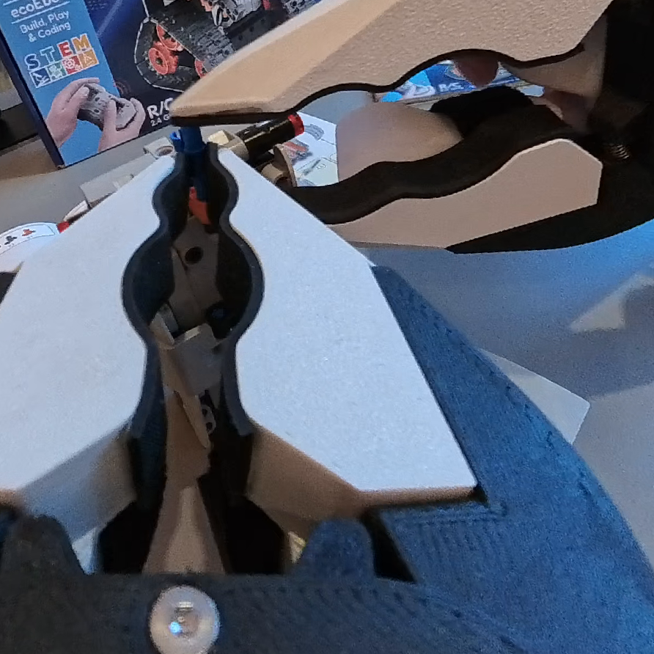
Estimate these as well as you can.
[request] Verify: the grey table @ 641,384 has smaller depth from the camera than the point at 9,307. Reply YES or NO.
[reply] NO
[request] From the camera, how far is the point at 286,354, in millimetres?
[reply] The camera is 83 mm from the point at 286,354.
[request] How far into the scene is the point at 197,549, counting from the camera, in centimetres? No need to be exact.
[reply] Around 21 cm.
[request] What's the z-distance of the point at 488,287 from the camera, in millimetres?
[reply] Its depth is about 270 mm.
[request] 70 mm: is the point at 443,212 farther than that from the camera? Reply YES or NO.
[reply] YES
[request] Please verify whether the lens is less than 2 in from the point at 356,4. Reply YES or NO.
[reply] NO
